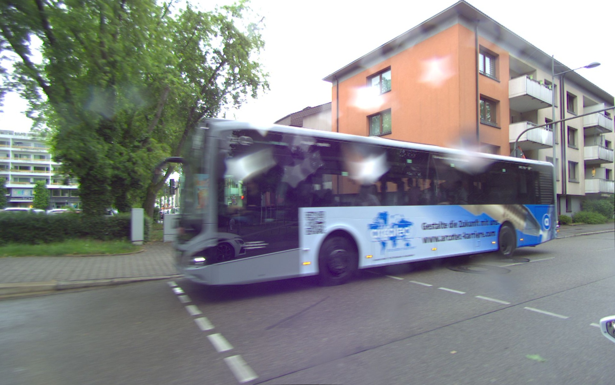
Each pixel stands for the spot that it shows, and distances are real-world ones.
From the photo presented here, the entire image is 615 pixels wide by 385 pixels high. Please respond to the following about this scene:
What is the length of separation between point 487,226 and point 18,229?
14929 millimetres

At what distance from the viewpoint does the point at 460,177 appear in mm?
11855

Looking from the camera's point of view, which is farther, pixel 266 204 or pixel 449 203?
pixel 449 203

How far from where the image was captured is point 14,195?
78.5m

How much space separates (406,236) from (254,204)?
3574 millimetres

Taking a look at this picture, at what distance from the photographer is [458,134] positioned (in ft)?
56.3

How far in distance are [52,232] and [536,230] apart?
1644 centimetres

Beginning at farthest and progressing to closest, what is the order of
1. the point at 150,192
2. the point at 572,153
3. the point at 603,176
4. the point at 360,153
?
1. the point at 603,176
2. the point at 572,153
3. the point at 150,192
4. the point at 360,153

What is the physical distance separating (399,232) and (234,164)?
13.0 feet

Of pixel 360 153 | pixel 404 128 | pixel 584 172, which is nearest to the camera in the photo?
pixel 360 153

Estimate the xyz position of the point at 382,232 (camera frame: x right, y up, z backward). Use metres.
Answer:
(1.56, -0.78, -6.72)

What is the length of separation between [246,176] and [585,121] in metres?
34.2

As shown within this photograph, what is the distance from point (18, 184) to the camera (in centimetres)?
7824

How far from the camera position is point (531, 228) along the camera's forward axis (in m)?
9.99

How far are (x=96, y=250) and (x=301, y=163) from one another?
283 inches

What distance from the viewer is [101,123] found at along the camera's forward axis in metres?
11.8

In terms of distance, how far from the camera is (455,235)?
7.98 metres

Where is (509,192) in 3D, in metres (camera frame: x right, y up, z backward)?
(6.88, 0.08, -10.89)

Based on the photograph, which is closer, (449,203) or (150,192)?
(449,203)

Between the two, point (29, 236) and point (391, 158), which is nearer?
point (391, 158)

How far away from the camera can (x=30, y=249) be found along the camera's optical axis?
8.56 metres

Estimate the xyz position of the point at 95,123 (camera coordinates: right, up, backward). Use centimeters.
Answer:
(-793, 255, -1167)

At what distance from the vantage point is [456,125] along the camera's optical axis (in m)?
17.1
